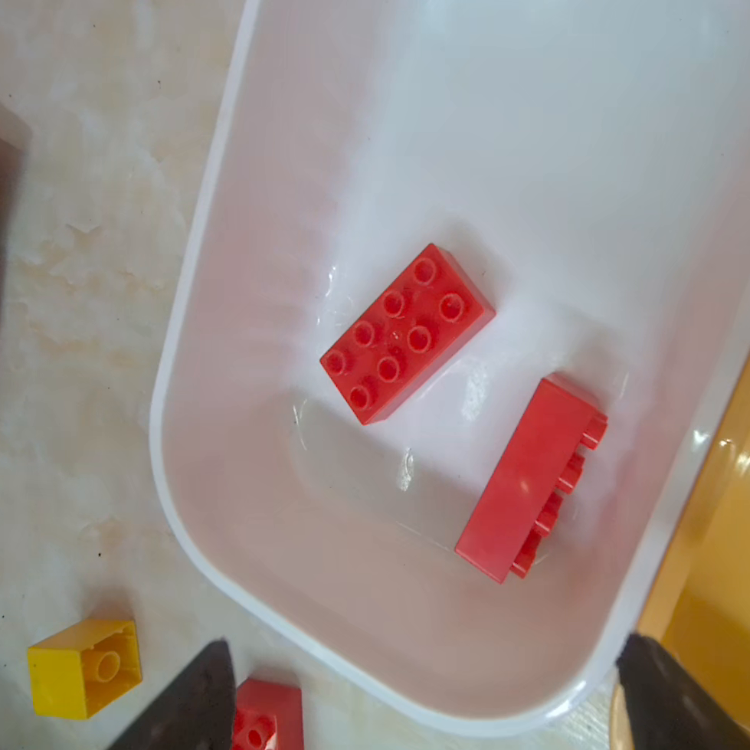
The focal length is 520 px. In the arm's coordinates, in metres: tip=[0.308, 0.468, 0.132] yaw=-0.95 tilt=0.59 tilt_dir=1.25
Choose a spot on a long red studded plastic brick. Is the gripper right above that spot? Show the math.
Long red studded plastic brick: at (433, 310)
Spot straight below the gripper: (510, 538)
Offset right in the image ≈ -0.031 m
Offset up in the image ≈ 0.072 m
Image right, in the arm's axes = (cos(yaw), sin(yaw)) = (cos(-0.95), sin(-0.95)) = (0.582, -0.813)
Image up, in the arm's axes = (-sin(yaw), cos(yaw)) = (0.813, 0.582)
Move = offset right * image right + offset up * image up = -0.031 * (0.582, -0.813) + 0.072 * (0.813, 0.582) = (0.040, 0.067) m
New position = tip + move = (0.308, 0.468) + (0.040, 0.067) = (0.348, 0.535) m
Distance to move = sqrt(0.040^2 + 0.067^2) = 0.078 m
Lined up (within 0.02 m)? 0.078 >= 0.02, so no
